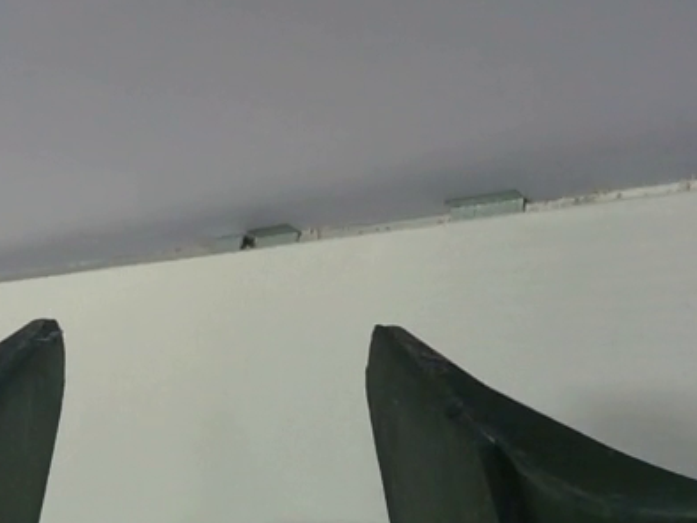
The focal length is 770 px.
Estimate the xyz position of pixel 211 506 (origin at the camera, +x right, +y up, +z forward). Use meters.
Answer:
(-0.045, -0.080, 0.251)

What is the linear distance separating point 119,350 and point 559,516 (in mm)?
266

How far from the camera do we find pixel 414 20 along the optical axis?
162 mm

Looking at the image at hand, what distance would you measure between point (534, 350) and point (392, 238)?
0.196 feet

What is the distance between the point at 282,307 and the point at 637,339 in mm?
114

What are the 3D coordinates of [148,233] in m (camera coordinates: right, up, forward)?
(-0.083, 0.012, 0.312)

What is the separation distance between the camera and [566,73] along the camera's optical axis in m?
0.18

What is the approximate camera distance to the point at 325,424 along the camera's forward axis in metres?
0.24

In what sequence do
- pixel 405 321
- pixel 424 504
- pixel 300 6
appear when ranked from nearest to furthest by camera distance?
pixel 424 504 < pixel 300 6 < pixel 405 321

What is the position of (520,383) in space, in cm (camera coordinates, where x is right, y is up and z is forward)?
(4.3, -3.1, 20.5)

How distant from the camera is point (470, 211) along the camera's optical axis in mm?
240

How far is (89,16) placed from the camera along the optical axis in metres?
0.17

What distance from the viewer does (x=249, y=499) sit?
0.799 ft

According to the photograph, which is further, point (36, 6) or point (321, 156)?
point (321, 156)

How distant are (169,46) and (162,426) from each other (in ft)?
0.49

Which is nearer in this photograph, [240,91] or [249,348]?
[240,91]

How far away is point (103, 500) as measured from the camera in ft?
0.93

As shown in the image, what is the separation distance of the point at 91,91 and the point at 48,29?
30mm

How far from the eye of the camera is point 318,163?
0.767 feet

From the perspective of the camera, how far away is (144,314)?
1.012ft

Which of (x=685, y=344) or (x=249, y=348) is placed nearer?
(x=685, y=344)

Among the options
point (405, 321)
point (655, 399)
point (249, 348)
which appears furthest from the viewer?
point (249, 348)

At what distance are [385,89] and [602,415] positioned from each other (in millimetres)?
92
